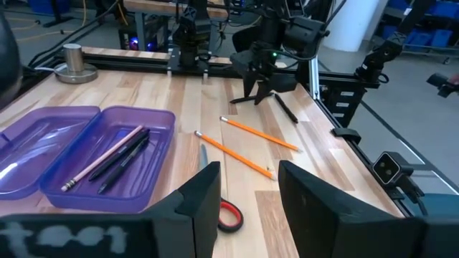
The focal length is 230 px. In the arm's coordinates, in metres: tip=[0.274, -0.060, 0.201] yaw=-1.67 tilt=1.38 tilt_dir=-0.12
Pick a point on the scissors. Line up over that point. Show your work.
Scissors: pixel (228, 228)
Going straight down, the gripper lands: below the picture
Offset right in the picture ≈ 0.011 m
Offset up in the picture ≈ 0.109 m
Picture right, in the arm's axes = (cos(yaw), sin(yaw)) = (cos(-1.67), sin(-1.67)) = (-0.099, -0.995)
Picture up, in the arm's axes = (-sin(yaw), cos(yaw)) = (0.995, -0.099)
Move = offset right * picture right + offset up * picture up = 0.011 * (-0.099, -0.995) + 0.109 * (0.995, -0.099) = (0.107, -0.022) m
Target = tip + move = (0.274, -0.060) + (0.107, -0.022) = (0.381, -0.082) m
Length of the move = sqrt(0.107^2 + (-0.022)^2) = 0.109 m
Lined up to begin with (within 0.02 m)? 0.109 >= 0.02, so no
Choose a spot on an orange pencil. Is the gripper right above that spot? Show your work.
Orange pencil: pixel (206, 138)
Going straight down, the gripper lands: below the picture
Offset right in the picture ≈ -0.037 m
Offset up in the picture ≈ 0.300 m
Picture right, in the arm's axes = (cos(yaw), sin(yaw)) = (cos(-1.67), sin(-1.67)) = (-0.099, -0.995)
Picture up, in the arm's axes = (-sin(yaw), cos(yaw)) = (0.995, -0.099)
Move = offset right * picture right + offset up * picture up = -0.037 * (-0.099, -0.995) + 0.300 * (0.995, -0.099) = (0.302, 0.007) m
Target = tip + move = (0.274, -0.060) + (0.302, 0.007) = (0.576, -0.053) m
Length of the move = sqrt(0.302^2 + 0.007^2) = 0.302 m
Lined up (within 0.02 m)? 0.302 >= 0.02, so no
